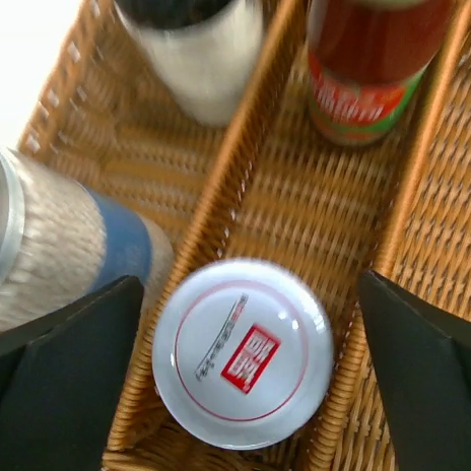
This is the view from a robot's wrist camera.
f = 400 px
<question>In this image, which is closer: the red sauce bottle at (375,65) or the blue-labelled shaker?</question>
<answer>The blue-labelled shaker</answer>
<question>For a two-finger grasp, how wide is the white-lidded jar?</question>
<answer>0.061 m</answer>
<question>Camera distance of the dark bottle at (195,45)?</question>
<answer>0.170 m</answer>
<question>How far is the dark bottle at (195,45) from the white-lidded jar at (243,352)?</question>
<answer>0.127 m</answer>
